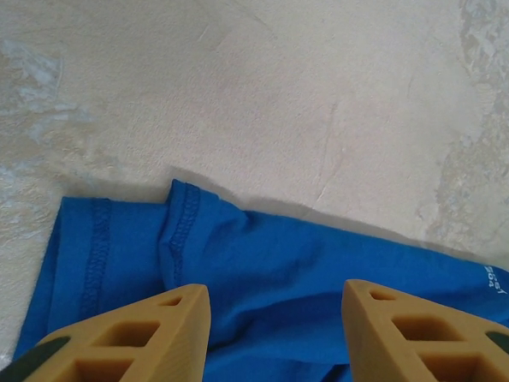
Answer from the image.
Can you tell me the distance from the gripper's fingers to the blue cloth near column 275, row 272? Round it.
10 cm

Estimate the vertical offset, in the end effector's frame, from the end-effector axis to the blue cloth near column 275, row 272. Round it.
down by 6 cm

